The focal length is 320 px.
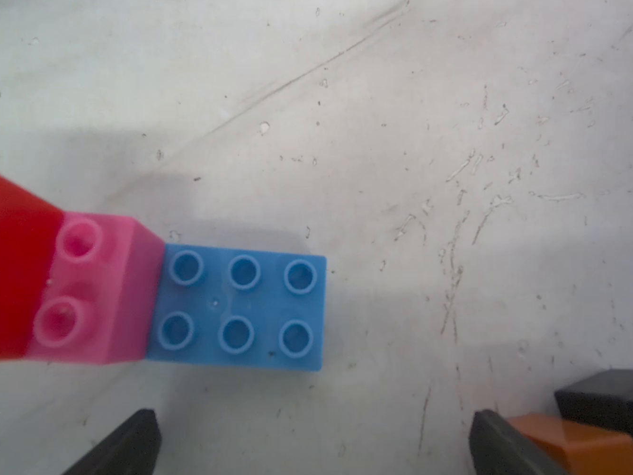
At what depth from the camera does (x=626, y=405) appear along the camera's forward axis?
0.279 feet

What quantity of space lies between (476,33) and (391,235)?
0.353 ft

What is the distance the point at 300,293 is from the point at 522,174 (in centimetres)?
10.9

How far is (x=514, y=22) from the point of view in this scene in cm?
15.9

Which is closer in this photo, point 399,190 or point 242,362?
point 242,362

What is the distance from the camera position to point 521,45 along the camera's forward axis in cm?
15.5

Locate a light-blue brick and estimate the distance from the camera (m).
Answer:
(240, 307), 0.091 m

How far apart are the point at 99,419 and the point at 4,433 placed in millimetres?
27

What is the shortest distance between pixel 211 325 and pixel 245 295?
0.47 inches

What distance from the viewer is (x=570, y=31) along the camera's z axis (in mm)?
160

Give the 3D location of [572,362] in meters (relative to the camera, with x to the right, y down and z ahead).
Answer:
(0.092, 0.042, 0.112)

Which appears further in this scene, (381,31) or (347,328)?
(381,31)

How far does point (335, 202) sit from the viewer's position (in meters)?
0.124

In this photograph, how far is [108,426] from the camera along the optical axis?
0.317ft

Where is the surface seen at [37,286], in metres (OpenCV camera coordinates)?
(-0.059, 0.010, 0.068)

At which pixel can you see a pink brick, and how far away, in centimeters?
(103, 289), 7.0 centimeters

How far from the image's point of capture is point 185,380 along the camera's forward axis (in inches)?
4.01

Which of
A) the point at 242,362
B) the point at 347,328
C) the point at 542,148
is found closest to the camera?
the point at 242,362

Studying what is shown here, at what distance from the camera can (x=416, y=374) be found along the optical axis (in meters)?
0.107
